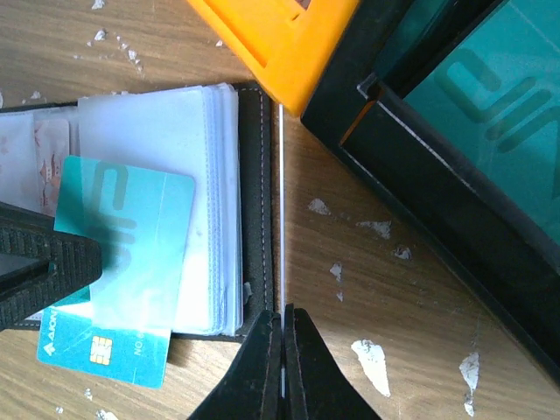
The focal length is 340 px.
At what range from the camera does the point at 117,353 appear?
0.137 meters

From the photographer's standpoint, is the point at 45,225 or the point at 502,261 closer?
the point at 502,261

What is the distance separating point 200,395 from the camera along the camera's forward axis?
14.3cm

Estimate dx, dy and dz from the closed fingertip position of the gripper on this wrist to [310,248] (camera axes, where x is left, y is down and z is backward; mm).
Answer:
(-11, -19, -39)

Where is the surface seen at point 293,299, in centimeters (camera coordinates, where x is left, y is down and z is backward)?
(-0.5, 3.5, -13.6)

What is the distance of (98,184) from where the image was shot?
134mm

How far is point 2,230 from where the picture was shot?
4.16 inches

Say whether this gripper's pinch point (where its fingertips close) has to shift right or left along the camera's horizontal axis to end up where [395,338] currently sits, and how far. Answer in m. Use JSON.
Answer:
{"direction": "right", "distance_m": 0.042}

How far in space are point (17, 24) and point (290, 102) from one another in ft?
0.515

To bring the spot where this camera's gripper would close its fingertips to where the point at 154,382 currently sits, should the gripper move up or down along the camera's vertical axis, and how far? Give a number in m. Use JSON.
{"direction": "down", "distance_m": 0.036}

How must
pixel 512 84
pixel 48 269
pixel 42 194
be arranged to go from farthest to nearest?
pixel 42 194 > pixel 48 269 > pixel 512 84

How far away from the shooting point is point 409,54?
9.6cm

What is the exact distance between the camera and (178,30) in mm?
148

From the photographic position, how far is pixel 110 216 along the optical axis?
134mm

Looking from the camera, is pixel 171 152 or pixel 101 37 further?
pixel 101 37

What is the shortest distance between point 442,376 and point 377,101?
4.03 inches

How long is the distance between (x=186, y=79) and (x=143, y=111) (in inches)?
0.95

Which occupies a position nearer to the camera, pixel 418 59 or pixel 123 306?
pixel 418 59

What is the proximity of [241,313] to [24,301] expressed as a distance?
0.074 metres

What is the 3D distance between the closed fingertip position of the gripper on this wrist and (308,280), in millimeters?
41

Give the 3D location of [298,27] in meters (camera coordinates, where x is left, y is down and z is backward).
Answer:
(-0.005, -0.047, -0.088)

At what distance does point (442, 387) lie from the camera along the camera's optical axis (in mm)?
124

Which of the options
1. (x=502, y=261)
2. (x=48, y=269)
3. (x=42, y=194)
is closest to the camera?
(x=502, y=261)

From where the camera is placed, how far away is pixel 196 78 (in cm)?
14.6

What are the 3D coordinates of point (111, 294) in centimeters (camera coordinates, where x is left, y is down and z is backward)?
(6.8, 3.3, -13.5)

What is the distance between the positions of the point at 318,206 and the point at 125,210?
0.076 meters

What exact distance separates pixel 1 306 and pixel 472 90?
16.6 centimetres
